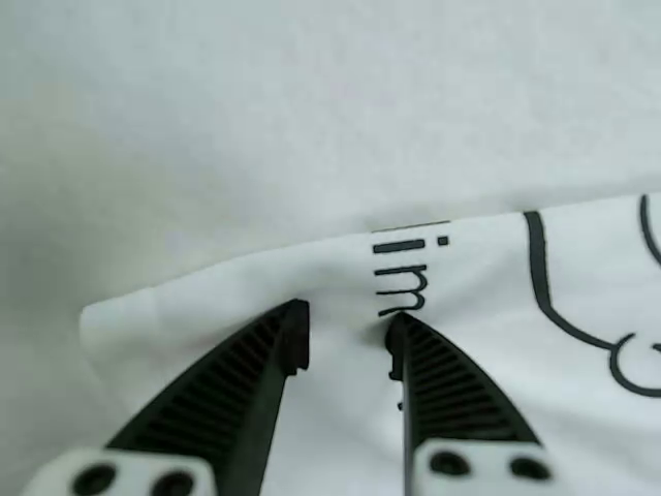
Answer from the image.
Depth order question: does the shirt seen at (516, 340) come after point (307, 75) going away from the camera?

yes

